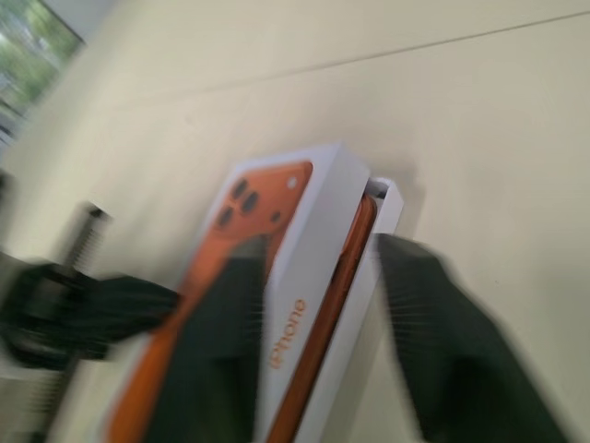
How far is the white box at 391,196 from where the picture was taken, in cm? 18.8 cm
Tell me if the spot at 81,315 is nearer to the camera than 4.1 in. no
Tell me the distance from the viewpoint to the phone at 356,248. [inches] 6.9 in
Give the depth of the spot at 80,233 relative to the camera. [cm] 22.9 cm
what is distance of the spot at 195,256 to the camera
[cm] 19.8 cm
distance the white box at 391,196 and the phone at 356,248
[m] 0.035 m
